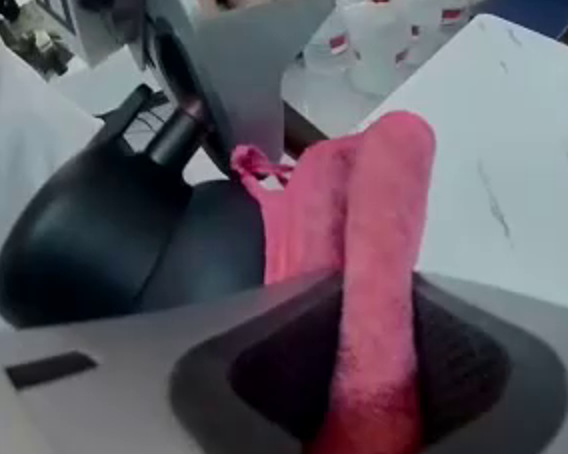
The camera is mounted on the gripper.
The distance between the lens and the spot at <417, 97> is 13 inches.
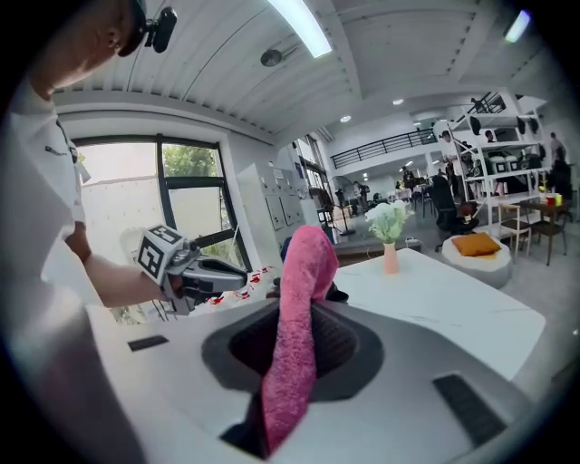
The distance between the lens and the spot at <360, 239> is 105 inches.
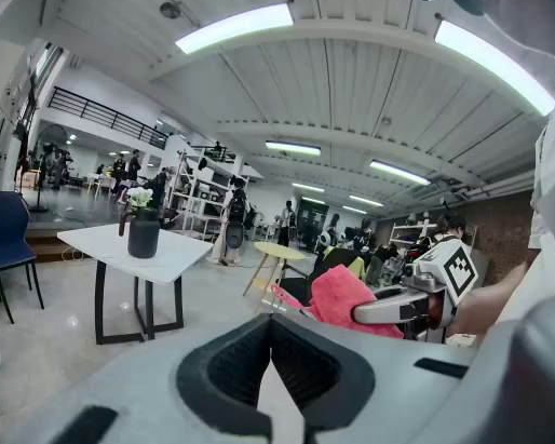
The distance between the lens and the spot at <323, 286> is 8 inches.
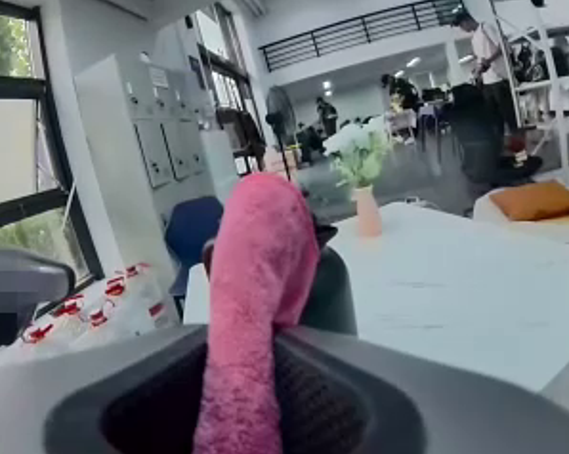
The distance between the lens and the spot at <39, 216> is 65 inches.
